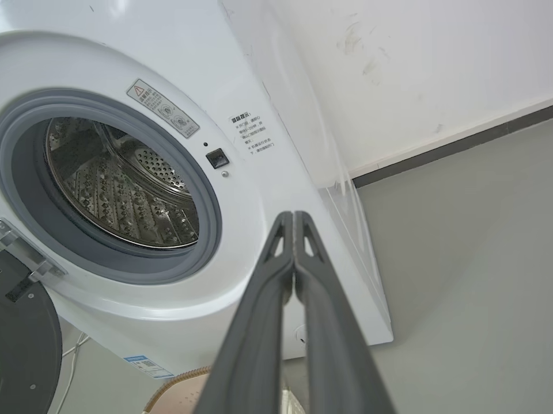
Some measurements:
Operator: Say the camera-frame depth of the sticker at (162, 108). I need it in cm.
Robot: I'd estimate 33.3 cm.
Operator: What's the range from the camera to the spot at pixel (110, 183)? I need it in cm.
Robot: Approximately 76.8 cm.
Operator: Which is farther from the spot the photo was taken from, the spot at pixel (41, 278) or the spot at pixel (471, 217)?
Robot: Farther: the spot at pixel (471, 217)
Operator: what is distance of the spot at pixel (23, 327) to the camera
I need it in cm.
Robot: The depth is 47.9 cm.
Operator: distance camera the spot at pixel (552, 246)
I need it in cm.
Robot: 53.3 cm.
